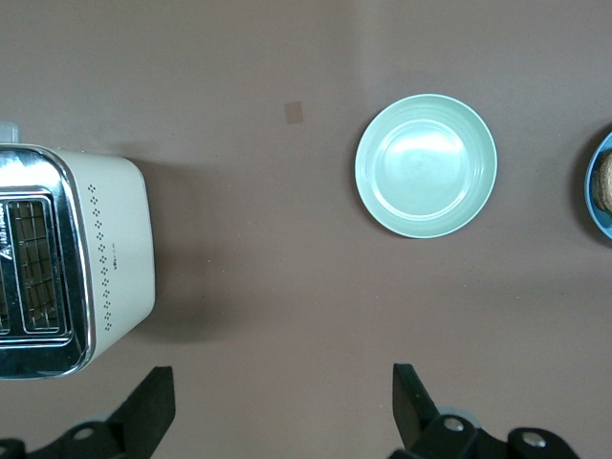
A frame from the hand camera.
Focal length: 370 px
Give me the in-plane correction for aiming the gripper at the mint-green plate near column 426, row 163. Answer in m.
right by 0.18 m; up by 0.13 m
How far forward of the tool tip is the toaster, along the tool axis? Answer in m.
around 0.22 m
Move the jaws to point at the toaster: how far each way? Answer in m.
left by 0.23 m; up by 0.00 m
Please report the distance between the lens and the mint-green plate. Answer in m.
around 0.53 m
